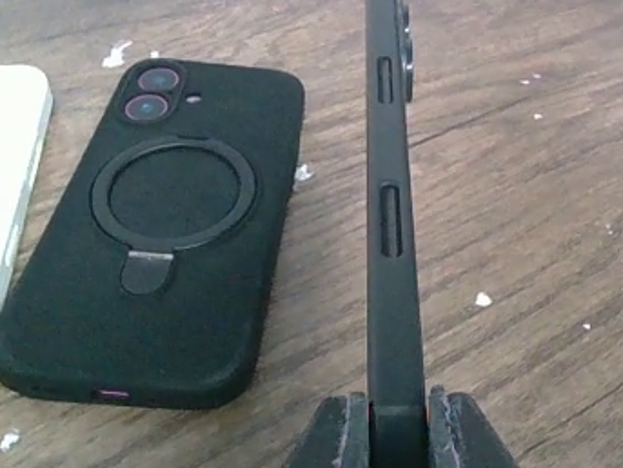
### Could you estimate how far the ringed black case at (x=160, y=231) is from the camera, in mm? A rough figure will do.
243 millimeters

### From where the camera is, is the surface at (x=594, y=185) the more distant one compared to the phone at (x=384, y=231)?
yes

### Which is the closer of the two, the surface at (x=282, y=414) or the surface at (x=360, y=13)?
the surface at (x=282, y=414)

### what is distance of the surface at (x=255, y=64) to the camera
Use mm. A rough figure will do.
324 millimeters

